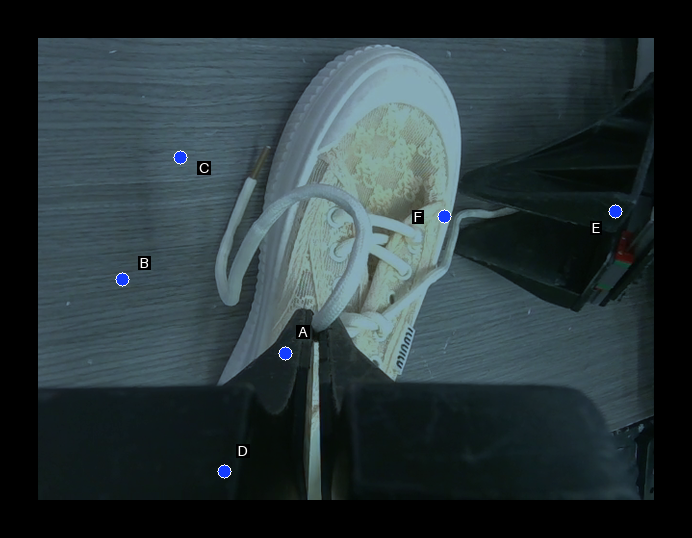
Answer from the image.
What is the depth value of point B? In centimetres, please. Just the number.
19.4
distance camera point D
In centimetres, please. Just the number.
3.1
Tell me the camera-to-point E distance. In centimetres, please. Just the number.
19.4
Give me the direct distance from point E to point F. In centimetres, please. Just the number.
7.5
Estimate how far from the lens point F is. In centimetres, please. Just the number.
21.6
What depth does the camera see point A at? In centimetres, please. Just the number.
10.1
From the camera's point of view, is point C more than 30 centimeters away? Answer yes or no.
no
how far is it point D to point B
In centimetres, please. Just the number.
19.1
